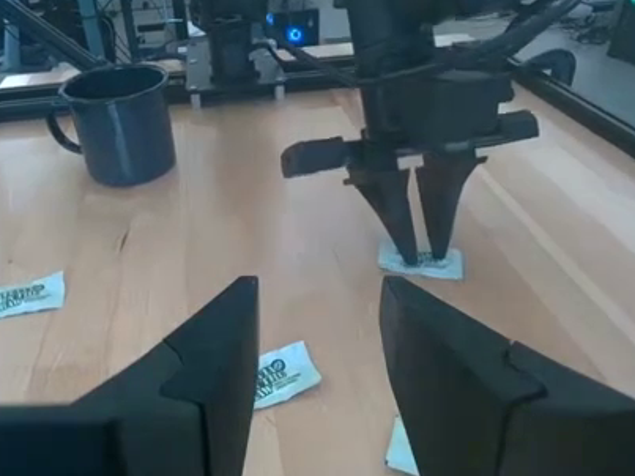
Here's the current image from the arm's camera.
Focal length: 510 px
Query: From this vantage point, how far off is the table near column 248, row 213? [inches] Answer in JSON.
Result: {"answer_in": 17.5}
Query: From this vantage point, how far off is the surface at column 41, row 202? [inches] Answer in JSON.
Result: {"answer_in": 18.3}
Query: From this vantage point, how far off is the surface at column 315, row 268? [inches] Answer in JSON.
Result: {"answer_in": 15.1}
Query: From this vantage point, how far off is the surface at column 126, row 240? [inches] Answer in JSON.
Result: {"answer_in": 16.3}
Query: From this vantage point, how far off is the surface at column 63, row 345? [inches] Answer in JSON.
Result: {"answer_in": 12.6}
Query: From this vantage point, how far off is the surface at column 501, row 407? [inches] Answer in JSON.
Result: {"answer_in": 2.6}
